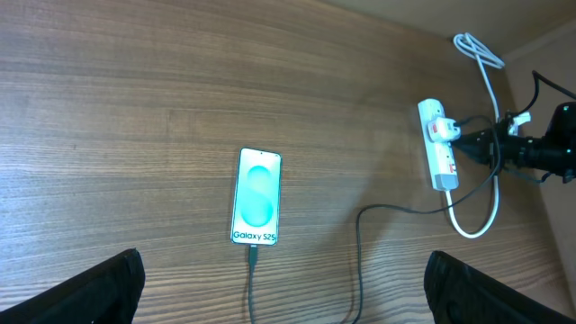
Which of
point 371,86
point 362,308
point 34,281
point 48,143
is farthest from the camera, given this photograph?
point 371,86

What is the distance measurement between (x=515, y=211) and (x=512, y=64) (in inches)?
17.72

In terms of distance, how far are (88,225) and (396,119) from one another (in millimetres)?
574

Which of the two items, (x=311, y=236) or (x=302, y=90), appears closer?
(x=311, y=236)

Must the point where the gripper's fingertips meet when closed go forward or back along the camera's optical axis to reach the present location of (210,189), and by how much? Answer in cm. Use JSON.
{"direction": "forward", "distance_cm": 32.9}

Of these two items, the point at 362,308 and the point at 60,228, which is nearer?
the point at 60,228

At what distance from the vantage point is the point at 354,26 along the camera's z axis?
0.643 meters

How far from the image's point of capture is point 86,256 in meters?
0.344

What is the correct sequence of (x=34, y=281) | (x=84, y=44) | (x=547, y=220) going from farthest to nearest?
1. (x=547, y=220)
2. (x=84, y=44)
3. (x=34, y=281)

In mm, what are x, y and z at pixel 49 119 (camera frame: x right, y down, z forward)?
(-300, -55, 363)

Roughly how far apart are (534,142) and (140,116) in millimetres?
660

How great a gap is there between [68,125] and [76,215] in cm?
11.6

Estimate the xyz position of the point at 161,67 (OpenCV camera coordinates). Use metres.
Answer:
(-0.192, -0.145, 0.439)

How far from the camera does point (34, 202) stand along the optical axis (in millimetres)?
336

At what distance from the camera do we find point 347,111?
0.573 metres

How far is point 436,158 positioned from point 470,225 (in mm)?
174

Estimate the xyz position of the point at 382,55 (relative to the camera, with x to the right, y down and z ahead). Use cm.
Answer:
(21.4, -24.3, 65.8)

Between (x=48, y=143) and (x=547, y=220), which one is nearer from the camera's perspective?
(x=48, y=143)

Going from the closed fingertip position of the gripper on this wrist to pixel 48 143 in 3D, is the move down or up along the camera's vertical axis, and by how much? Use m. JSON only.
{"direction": "up", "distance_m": 0.057}

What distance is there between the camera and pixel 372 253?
0.516 metres

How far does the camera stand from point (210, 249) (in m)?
0.404

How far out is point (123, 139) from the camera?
0.392 meters

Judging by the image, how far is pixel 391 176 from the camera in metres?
0.578

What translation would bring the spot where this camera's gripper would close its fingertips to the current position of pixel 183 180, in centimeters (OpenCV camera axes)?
(-14.8, -0.9, 31.6)

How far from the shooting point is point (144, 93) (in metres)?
0.419

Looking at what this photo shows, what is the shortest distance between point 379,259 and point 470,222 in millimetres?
275

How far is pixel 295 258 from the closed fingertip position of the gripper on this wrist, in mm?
376
